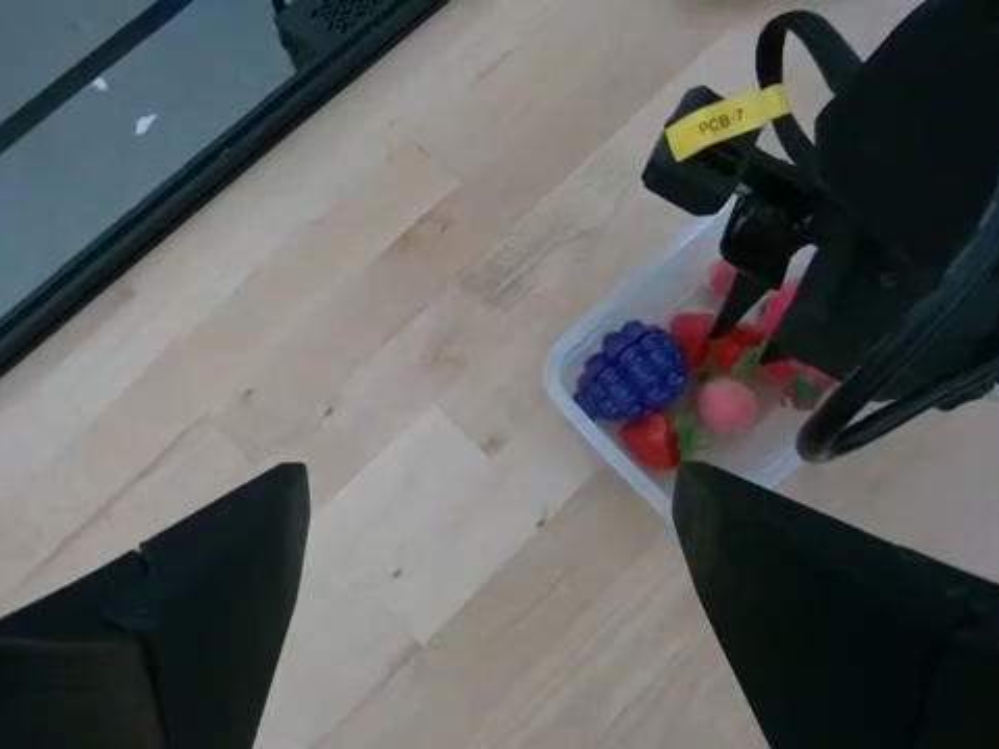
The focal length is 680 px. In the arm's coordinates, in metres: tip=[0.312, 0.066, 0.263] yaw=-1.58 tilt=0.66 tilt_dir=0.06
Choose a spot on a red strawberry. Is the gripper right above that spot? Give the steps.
Red strawberry: at (692, 323)
Where the gripper would land: (482, 565)
Offset right in the picture: about 0.115 m
Offset up in the picture: about 0.124 m
Picture right, in the arm's axes = (cos(yaw), sin(yaw)) = (cos(-1.58), sin(-1.58)) = (-0.009, -1.000)
Picture up, in the arm's axes = (-sin(yaw), cos(yaw)) = (1.000, -0.009)
Move = offset right * picture right + offset up * picture up = 0.115 * (-0.009, -1.000) + 0.124 * (1.000, -0.009) = (0.123, -0.116) m
Goal = tip + move = (0.312, 0.066) + (0.123, -0.116) = (0.435, -0.050) m
Length of the move = sqrt(0.123^2 + (-0.116)^2) = 0.169 m
Lined up (within 0.02 m)? 0.169 >= 0.02, so no
